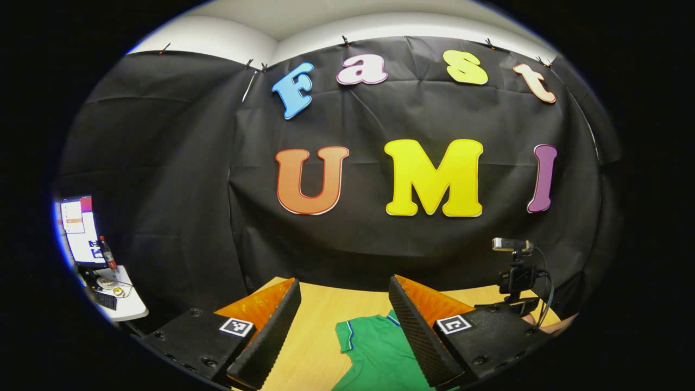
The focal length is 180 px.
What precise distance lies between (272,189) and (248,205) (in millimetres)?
148

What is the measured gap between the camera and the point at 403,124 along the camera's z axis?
49.7cm

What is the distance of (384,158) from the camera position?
0.528 meters

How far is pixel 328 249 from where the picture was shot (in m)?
0.598

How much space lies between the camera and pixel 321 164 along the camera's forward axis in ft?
1.918

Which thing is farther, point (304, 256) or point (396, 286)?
point (304, 256)

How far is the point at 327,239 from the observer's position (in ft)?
1.948

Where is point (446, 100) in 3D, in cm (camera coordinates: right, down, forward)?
(35.2, -39.0, 44.5)

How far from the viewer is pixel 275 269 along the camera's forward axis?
668 mm

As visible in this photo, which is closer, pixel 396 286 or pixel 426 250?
pixel 396 286

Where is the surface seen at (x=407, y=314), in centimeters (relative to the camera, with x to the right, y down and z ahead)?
(4.1, 8.9, 8.6)

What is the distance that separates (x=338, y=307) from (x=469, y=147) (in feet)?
2.423

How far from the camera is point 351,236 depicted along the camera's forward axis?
0.575m

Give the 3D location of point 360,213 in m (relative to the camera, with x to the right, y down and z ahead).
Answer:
(0.045, 0.056, 0.562)

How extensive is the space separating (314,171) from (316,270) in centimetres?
42.9

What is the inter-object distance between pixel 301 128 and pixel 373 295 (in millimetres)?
749

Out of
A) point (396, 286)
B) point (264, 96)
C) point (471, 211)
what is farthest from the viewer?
point (264, 96)

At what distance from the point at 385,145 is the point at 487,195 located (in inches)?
16.20

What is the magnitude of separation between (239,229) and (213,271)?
0.888ft

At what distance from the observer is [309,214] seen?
600mm

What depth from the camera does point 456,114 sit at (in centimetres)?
44.5

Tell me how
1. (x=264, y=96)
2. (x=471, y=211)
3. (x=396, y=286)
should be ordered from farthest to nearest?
(x=264, y=96), (x=471, y=211), (x=396, y=286)

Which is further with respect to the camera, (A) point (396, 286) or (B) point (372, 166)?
(B) point (372, 166)
